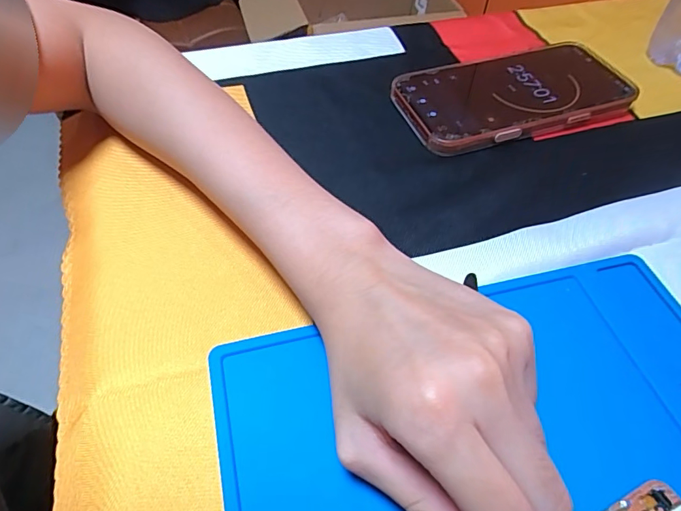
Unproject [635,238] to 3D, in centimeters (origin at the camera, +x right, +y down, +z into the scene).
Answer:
(16.5, -1.0, 25.8)

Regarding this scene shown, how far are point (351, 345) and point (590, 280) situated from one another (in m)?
0.143

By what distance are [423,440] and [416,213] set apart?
156 mm

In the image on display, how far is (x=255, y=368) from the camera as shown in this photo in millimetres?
206

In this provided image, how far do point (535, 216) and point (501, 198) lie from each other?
22 millimetres

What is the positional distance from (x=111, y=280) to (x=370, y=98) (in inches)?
8.54

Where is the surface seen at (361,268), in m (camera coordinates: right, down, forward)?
(0.009, 0.006, 0.190)

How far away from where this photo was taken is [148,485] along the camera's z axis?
175 millimetres

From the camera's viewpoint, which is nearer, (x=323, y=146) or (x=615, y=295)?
(x=615, y=295)

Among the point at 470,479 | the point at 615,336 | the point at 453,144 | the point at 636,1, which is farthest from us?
the point at 636,1

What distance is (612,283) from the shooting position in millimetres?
239

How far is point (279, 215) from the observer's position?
20.5 cm

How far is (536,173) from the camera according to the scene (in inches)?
11.39

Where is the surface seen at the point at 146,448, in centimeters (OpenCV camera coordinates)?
(-7.8, 7.7, 18.4)

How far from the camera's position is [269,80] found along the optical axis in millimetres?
353

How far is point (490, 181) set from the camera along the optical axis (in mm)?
283

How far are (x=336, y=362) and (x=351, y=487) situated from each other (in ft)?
0.159

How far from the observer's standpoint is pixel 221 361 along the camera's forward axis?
0.677 feet

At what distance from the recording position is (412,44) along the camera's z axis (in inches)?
15.40

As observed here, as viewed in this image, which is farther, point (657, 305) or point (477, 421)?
point (657, 305)

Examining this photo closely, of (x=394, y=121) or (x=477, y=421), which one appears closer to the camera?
(x=477, y=421)

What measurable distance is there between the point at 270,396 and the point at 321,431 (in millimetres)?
27

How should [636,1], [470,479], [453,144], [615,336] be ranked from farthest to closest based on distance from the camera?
[636,1] > [453,144] > [615,336] > [470,479]
